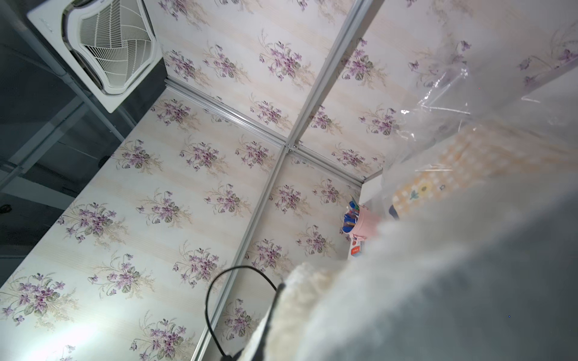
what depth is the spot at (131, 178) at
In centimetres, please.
70.8 cm
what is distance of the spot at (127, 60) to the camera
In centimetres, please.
192.4 cm
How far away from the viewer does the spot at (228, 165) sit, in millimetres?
828 mm
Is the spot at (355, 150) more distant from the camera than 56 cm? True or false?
True
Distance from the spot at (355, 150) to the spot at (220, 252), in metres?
0.623 m
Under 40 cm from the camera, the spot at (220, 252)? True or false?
False
